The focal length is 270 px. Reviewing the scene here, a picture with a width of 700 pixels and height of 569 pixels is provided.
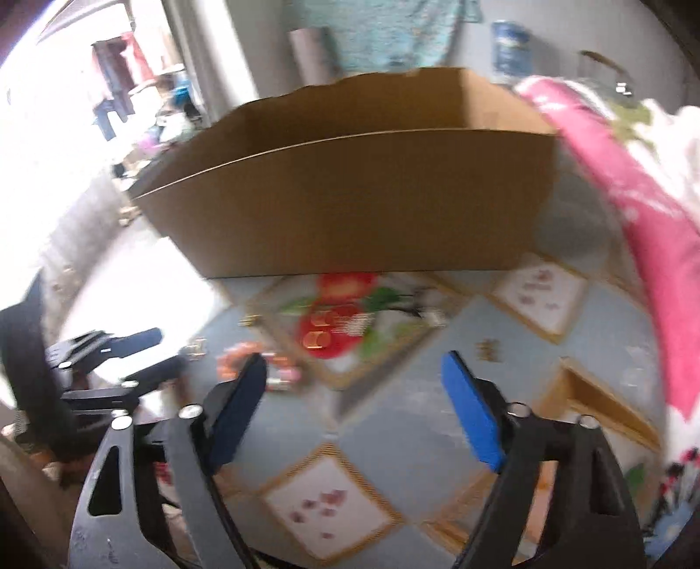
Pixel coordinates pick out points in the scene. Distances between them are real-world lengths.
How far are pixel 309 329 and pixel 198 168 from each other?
0.214m

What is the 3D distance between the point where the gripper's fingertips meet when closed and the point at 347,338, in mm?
48

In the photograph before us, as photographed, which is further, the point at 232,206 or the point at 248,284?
the point at 248,284

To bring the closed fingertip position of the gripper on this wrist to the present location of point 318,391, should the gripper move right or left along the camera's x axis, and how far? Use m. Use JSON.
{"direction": "left", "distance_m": 0.026}

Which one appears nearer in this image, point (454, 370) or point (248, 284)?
point (454, 370)

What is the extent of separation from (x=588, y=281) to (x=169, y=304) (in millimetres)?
395

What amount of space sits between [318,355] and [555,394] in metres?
0.157

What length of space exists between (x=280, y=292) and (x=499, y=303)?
168 millimetres

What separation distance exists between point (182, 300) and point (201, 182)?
0.141 m

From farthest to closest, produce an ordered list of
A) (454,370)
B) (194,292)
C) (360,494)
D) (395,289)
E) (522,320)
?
(194,292)
(395,289)
(522,320)
(360,494)
(454,370)

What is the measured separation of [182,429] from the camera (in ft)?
0.174

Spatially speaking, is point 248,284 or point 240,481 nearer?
point 240,481

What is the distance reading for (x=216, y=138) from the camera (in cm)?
24.5

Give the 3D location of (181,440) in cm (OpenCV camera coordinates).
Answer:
(-4.6, 3.9, 4.9)

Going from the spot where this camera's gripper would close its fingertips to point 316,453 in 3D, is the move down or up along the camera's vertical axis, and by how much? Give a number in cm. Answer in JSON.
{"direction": "down", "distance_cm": 5.9}

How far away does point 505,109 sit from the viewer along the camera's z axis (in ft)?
0.505

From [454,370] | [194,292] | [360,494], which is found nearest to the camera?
[454,370]

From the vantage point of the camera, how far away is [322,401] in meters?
0.152

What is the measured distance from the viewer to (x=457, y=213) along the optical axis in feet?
0.500

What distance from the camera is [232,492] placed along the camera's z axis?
120mm

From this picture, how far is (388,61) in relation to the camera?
137.4cm

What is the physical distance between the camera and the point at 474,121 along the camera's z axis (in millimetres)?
252

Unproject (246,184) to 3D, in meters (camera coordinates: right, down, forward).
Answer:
(-0.071, -0.066, 0.150)

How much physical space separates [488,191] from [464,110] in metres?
0.241

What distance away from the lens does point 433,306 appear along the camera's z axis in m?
0.178

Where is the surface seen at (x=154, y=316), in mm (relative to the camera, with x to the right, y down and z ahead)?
(-224, 31, 230)

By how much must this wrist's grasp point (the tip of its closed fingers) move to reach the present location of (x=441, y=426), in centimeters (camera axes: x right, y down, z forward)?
(4.5, 4.1, 0.1)
